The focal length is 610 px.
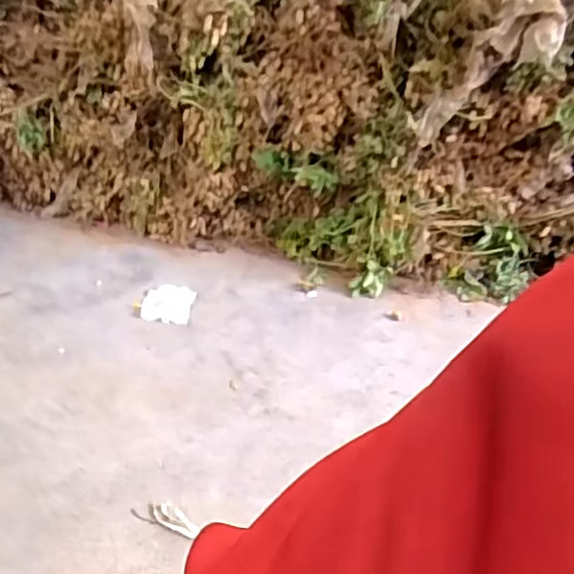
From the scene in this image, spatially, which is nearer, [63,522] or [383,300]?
[63,522]

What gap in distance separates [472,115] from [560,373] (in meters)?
1.668

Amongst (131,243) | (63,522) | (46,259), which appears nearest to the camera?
(63,522)

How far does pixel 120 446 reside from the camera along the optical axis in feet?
3.281

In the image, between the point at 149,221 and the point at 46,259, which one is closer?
the point at 46,259

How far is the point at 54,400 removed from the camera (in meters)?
1.069

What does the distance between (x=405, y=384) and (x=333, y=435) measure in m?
0.263

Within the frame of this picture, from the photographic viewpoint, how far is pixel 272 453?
3.301ft

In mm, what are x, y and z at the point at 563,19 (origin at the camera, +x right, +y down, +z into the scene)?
(582, -544, 1653)

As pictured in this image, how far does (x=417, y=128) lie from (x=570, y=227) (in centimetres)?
48.3

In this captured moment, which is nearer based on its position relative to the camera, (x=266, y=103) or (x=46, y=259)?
(x=46, y=259)

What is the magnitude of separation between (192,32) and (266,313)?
2.302ft

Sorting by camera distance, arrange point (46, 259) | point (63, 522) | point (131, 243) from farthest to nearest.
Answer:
point (131, 243) → point (46, 259) → point (63, 522)

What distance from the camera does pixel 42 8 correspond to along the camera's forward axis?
1.660 meters

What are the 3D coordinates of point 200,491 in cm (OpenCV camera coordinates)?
(-13.6, 32.2, 90.6)

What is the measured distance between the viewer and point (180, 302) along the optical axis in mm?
1464

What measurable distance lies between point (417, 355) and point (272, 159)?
0.665m

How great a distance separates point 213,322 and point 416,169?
26.44 inches

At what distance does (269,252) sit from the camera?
1.757m

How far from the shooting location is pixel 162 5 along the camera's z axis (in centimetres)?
170.5

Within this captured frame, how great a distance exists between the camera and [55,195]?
1857 millimetres

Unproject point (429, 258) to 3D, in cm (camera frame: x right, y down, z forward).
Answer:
(35.4, -4.6, 174.2)

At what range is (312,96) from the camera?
5.702 feet
